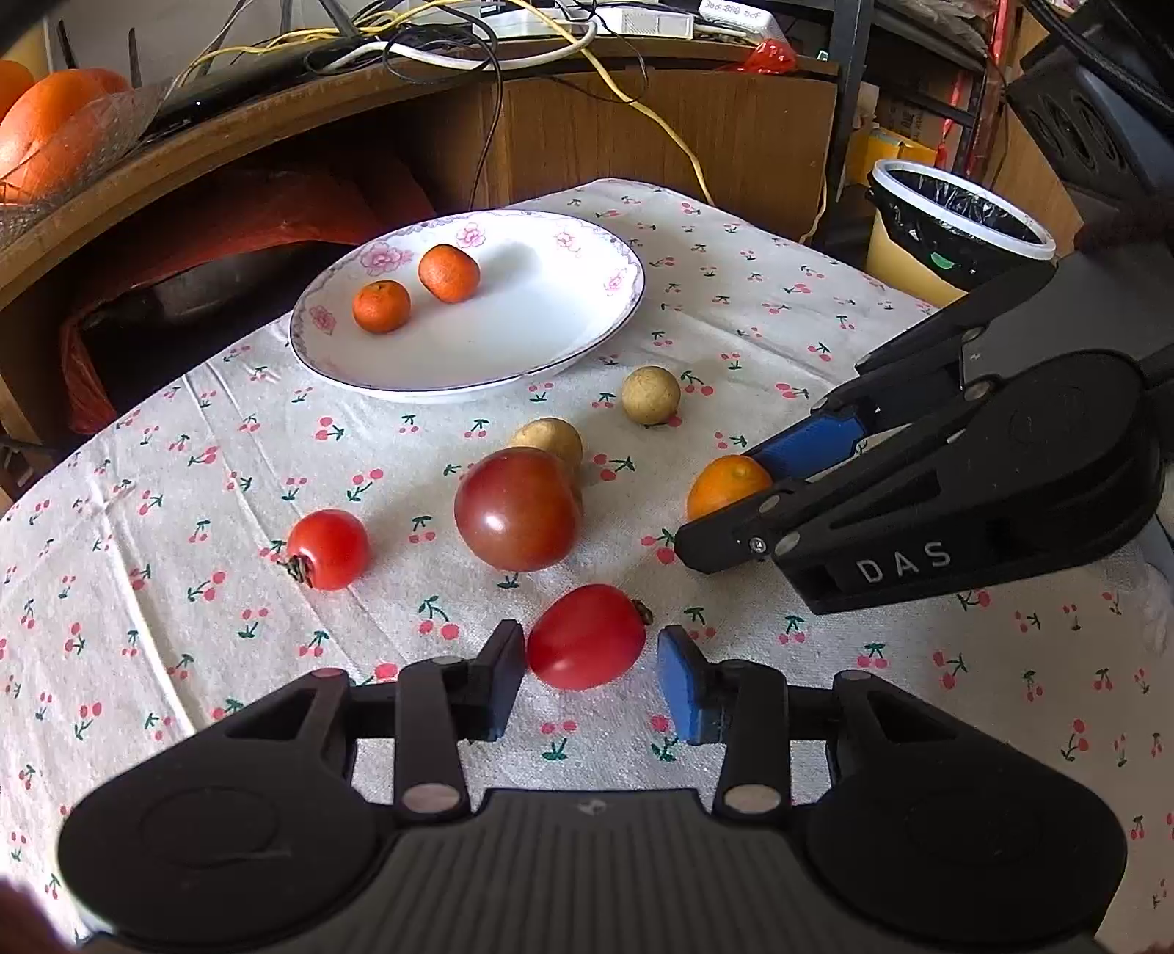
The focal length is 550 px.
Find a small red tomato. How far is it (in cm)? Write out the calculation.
Position in the image: (587, 635)
Edge pixels: (544, 682), (629, 598)
Size in pixels = sqrt((629 - 544)^2 + (682 - 598)^2) = 120 px
Physical size: about 3.3 cm
Depth = focal length * physical size / size in pixels = 550 * 3.3 / 120 = 15.1 cm
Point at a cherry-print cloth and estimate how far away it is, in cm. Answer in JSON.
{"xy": [770, 307], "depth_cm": 29.1}
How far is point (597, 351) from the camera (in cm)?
26.8
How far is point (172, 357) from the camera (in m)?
0.32
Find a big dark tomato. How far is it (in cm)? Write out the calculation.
Position in the image: (517, 509)
Edge pixels: (489, 455), (545, 567)
Size in pixels = sqrt((545 - 489)^2 + (567 - 455)^2) = 125 px
Physical size: about 3.9 cm
Depth = focal length * physical size / size in pixels = 550 * 3.9 / 125 = 17.2 cm
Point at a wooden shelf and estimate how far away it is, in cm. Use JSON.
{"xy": [308, 95], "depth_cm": 22.2}
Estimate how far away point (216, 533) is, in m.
0.19
